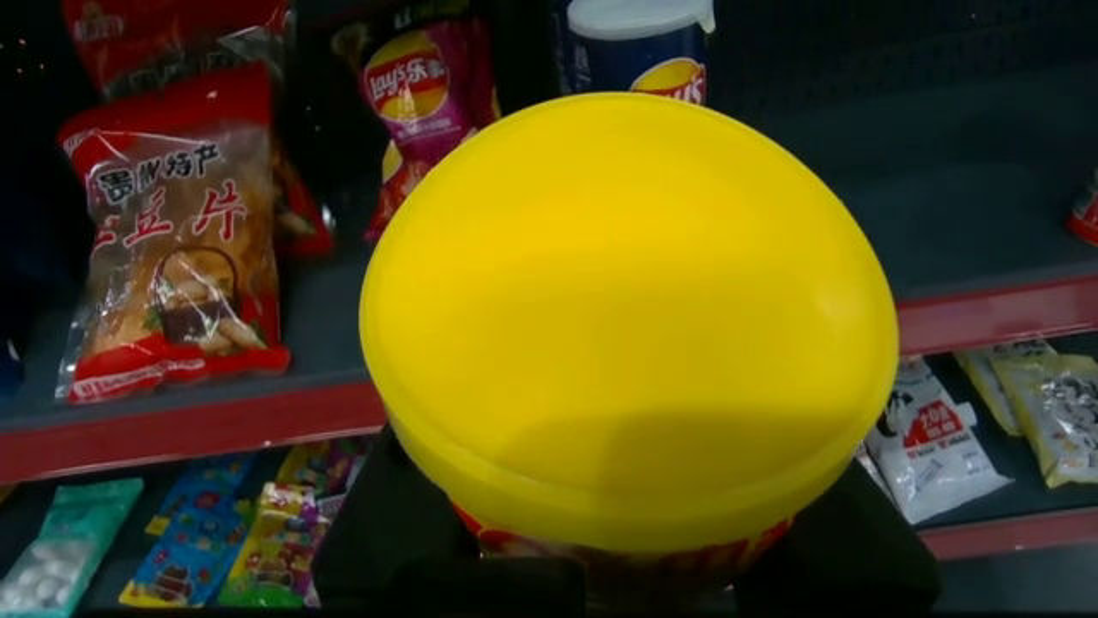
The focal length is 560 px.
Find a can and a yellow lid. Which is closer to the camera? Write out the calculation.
Can: at (639, 36), depth: about 25.2 cm
Yellow lid: at (589, 311), depth: about 6.8 cm
Comparison: 6.8 < 25.2
Closer: yellow lid
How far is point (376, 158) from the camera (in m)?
0.55
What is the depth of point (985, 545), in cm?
65.5
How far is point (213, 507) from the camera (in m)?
0.76
